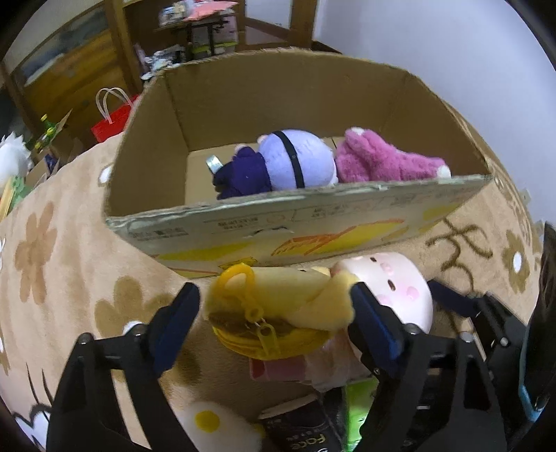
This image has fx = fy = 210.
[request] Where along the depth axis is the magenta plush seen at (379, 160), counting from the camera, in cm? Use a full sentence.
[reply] The depth of the magenta plush seen at (379, 160) is 15.1 centimeters.
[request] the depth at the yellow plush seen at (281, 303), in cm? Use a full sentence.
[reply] The yellow plush seen at (281, 303) lies at roughly 10.6 centimeters from the camera.
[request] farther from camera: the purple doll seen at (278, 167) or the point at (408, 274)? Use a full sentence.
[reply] Checking the purple doll seen at (278, 167) against the point at (408, 274), the farther from the camera turns out to be the purple doll seen at (278, 167).
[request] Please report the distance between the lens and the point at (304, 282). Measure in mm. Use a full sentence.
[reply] The estimated depth of the point at (304, 282) from the camera is 110 millimeters.
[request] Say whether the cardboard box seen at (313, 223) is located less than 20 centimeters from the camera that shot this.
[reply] Yes
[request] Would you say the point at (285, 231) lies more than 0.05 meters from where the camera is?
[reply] Yes
